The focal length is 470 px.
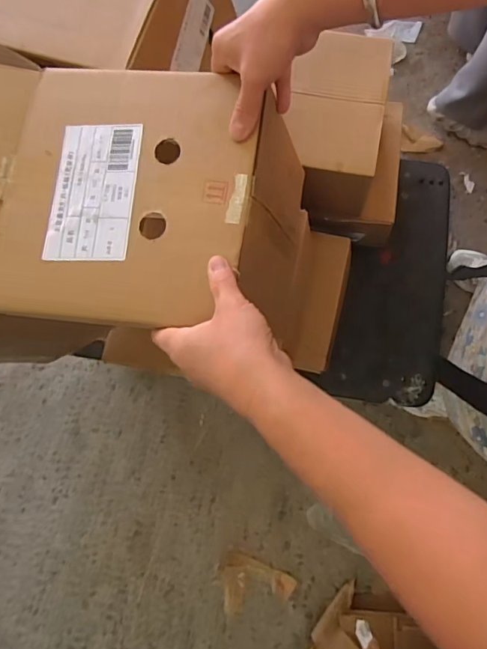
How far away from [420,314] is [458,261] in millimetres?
209

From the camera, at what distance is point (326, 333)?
87.6cm

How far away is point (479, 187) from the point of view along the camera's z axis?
119.2 cm

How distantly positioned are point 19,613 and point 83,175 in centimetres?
125.6

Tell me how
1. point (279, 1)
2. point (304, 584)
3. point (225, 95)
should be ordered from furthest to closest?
point (304, 584) > point (225, 95) > point (279, 1)

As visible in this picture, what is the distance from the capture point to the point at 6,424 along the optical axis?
1.41m

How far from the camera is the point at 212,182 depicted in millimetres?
407

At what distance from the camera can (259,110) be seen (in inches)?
14.98

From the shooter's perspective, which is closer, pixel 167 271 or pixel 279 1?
pixel 279 1

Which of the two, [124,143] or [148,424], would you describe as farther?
[148,424]

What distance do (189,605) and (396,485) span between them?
46.17 inches

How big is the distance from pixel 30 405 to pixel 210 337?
1185mm

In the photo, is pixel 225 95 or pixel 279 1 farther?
pixel 225 95

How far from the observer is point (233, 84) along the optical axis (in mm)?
410

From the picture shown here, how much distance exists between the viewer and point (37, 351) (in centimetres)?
66.1

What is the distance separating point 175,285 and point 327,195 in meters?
0.55

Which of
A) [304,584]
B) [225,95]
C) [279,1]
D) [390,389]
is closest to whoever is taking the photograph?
[279,1]

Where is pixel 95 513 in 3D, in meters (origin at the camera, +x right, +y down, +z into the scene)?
(-0.338, 0.429, 1.342)

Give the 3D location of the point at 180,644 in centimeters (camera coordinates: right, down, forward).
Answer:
(-12.2, 70.6, 130.1)

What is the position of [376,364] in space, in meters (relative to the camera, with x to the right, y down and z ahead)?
(0.304, 0.078, 1.065)

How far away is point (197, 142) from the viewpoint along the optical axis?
410mm

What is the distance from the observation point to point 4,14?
0.52m

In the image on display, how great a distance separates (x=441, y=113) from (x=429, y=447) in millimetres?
877
